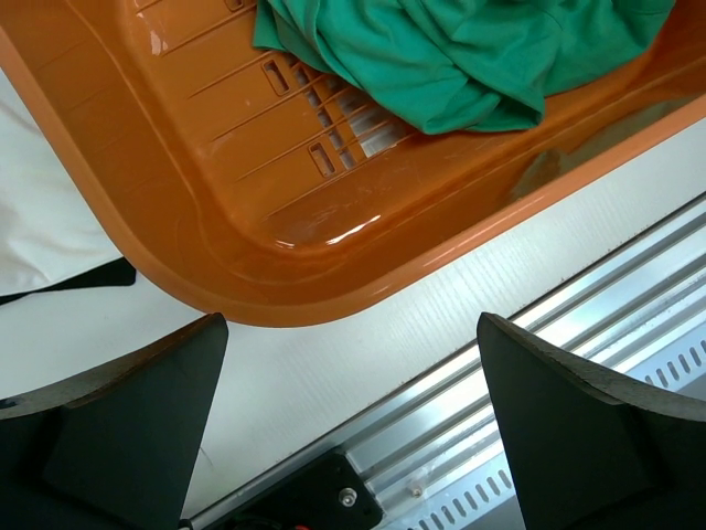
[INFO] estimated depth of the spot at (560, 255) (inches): 13.5
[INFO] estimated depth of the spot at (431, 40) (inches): 10.1
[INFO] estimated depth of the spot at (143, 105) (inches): 10.0
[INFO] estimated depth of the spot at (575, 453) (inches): 3.3
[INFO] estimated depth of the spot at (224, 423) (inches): 13.3
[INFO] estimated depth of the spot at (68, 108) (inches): 6.4
